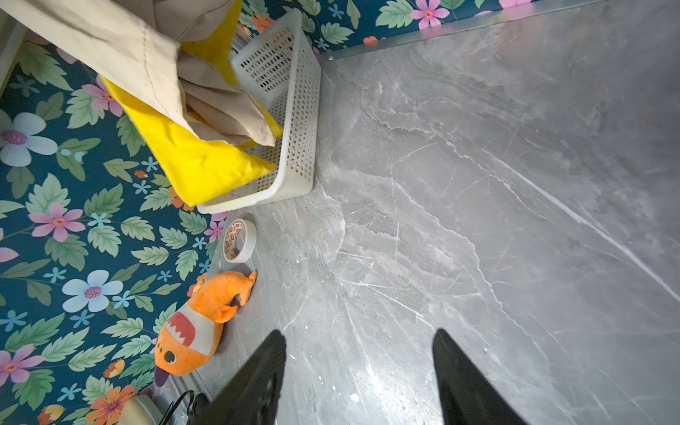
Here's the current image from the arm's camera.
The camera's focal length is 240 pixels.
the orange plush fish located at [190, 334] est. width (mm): 87
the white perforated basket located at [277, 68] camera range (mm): 539
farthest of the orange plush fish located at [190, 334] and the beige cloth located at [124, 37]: orange plush fish
